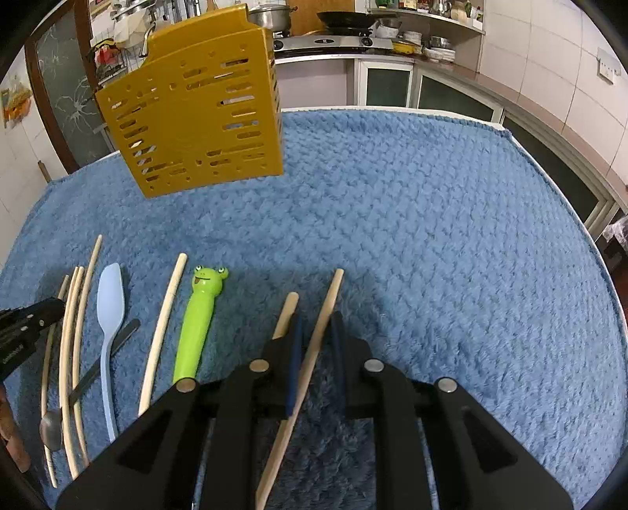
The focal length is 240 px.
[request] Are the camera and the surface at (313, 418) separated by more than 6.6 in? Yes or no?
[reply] No
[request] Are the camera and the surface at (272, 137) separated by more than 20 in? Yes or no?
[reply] No
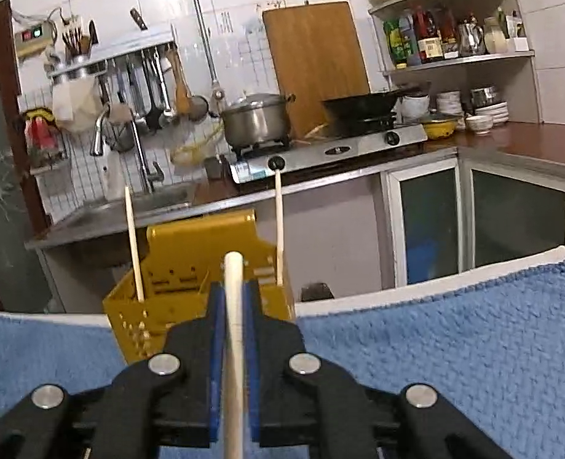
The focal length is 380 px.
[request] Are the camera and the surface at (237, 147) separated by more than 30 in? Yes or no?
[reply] Yes
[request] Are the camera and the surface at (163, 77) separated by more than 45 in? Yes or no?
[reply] Yes
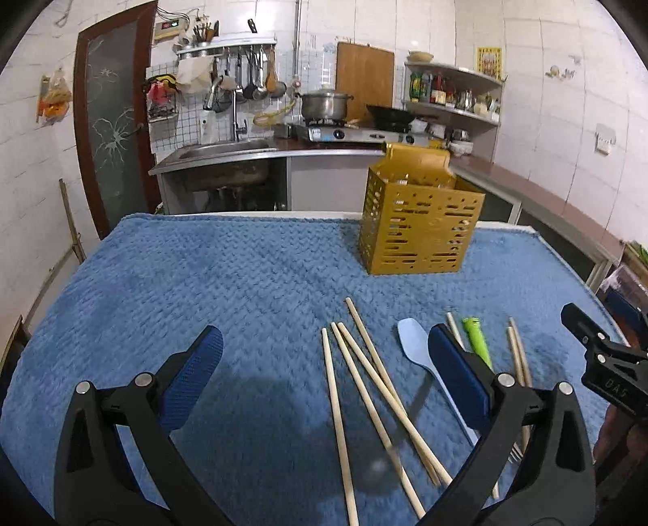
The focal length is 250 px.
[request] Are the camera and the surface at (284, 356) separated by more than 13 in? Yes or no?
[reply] No
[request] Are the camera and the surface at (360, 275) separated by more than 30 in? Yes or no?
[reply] No
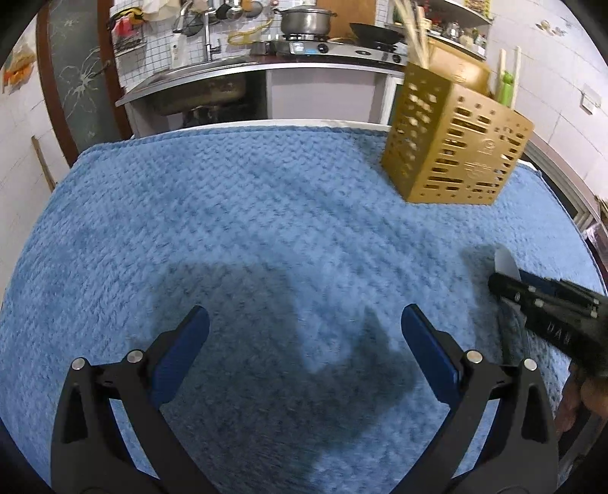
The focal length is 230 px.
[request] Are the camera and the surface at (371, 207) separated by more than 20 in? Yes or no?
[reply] No
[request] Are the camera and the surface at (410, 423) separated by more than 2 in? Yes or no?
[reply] Yes
